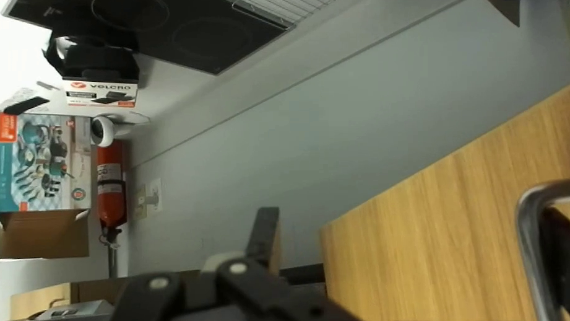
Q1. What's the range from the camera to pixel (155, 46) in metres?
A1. 1.071 m.

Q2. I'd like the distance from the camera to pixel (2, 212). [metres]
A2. 1.298 m.

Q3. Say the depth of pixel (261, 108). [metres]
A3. 1.202 m.

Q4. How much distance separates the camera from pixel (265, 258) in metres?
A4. 0.125 m.

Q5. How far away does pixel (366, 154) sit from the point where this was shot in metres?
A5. 0.972 m.

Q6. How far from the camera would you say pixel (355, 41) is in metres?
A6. 0.998 m.

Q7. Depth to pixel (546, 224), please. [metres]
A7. 0.140 m.

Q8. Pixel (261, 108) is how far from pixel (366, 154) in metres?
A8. 0.353 m.

